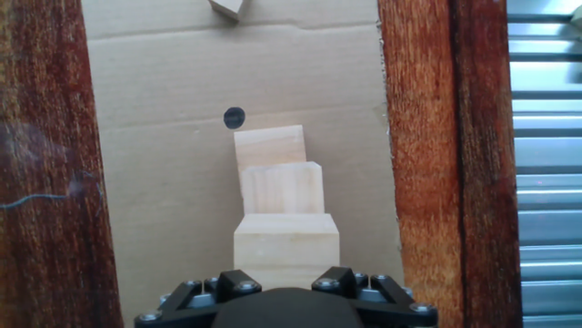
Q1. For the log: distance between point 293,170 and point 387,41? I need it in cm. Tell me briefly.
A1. ~20.3 centimetres

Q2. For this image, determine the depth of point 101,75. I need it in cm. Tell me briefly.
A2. Depth: 40.4 centimetres.

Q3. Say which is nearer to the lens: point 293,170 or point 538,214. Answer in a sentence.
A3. Point 293,170 sits closer.

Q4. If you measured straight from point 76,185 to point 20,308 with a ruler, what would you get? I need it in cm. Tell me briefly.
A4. Approximately 13.9 centimetres.

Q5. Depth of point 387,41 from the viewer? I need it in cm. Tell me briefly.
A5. Estimated at 42.2 centimetres.

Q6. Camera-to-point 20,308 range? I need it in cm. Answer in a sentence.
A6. I'd say 41.8 centimetres.

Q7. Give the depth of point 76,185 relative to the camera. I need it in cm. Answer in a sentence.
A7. That's 41.3 centimetres.

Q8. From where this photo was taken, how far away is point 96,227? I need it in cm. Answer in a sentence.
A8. The depth is 41.7 centimetres.

